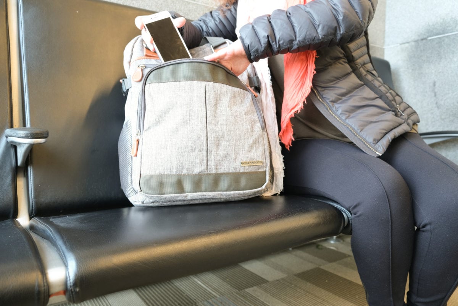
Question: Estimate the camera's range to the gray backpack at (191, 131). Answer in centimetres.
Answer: ~91 cm

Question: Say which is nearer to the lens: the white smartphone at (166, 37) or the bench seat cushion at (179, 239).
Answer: the bench seat cushion

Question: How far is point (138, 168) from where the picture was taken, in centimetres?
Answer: ~90 cm

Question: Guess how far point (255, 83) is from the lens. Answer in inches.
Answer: ~43 in

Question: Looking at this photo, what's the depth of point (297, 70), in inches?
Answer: ~39 in

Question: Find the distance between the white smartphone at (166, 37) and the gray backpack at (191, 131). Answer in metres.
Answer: ~0.25 m

